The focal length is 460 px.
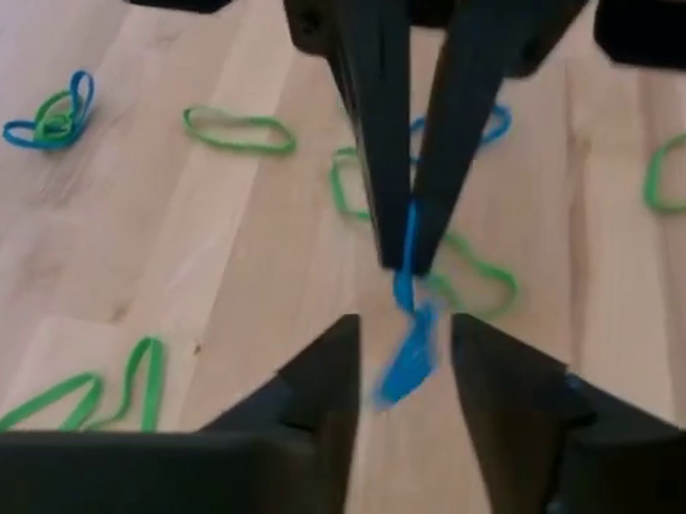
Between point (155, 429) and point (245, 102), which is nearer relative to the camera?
point (155, 429)

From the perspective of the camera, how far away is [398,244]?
3.87 inches

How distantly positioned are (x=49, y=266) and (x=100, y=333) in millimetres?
58

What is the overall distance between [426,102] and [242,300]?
17.3 cm

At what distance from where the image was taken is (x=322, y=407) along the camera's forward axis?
64 mm

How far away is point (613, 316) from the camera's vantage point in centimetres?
23.0

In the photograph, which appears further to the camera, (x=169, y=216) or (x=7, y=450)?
(x=169, y=216)

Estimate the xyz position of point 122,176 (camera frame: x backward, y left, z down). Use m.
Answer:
(-0.297, 0.139, -0.051)

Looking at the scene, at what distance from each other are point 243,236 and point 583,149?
21.2cm

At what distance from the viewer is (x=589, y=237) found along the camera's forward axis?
0.251m

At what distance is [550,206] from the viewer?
0.261 meters

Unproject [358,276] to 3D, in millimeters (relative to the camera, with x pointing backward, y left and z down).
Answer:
(-253, -8, 11)

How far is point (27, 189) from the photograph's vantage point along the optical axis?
0.299 meters

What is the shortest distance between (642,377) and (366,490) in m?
0.143

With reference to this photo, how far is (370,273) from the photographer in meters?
0.253

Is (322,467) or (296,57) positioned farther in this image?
(296,57)

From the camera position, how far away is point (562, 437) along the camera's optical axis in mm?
57

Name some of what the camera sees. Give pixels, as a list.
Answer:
- thin blue rubber band [405, 356]
